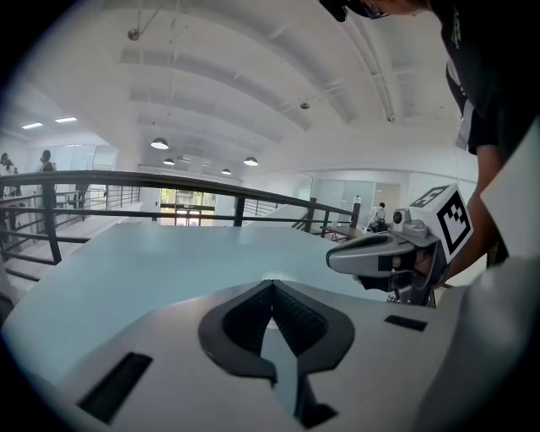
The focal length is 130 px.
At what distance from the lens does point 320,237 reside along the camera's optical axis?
933 mm

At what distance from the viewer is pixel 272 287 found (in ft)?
0.328

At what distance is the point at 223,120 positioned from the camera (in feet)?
11.895

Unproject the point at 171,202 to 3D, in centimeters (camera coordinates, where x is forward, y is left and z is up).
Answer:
(572.0, 515.9, 72.9)

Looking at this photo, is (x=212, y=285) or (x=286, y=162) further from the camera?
(x=286, y=162)

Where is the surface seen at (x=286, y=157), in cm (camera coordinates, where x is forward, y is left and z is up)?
(474.2, -64.2, 234.6)

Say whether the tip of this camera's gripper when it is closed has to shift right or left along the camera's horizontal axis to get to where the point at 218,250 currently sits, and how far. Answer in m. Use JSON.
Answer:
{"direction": "left", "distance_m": 0.205}

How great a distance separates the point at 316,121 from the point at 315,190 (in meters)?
2.794

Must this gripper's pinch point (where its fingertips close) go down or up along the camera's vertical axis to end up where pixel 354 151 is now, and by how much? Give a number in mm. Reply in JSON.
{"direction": "up", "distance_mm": 1932}

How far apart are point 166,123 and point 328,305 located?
245.04 inches

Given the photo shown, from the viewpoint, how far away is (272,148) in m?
5.216

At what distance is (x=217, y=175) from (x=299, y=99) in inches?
208.57

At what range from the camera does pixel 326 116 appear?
121.98 inches

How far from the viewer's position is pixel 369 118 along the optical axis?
2.486 meters

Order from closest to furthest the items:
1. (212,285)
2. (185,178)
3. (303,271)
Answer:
(212,285)
(303,271)
(185,178)

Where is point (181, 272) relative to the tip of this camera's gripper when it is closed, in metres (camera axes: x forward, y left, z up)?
(0.167, 0.236, -0.090)

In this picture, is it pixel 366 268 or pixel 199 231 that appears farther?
pixel 199 231

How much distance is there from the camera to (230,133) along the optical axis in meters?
4.474

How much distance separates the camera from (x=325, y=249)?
0.657m

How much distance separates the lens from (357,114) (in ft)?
8.410

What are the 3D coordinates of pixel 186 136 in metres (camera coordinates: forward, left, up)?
(4.283, 3.495, 3.391)

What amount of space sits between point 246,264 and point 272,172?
533.6 centimetres

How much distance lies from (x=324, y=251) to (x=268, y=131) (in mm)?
5043

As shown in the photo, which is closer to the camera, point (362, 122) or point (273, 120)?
point (362, 122)

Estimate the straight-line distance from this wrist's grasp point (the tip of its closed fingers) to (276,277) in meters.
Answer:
0.260

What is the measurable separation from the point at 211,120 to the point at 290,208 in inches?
164.68

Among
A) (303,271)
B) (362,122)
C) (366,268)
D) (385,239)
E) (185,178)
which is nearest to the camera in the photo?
(366,268)
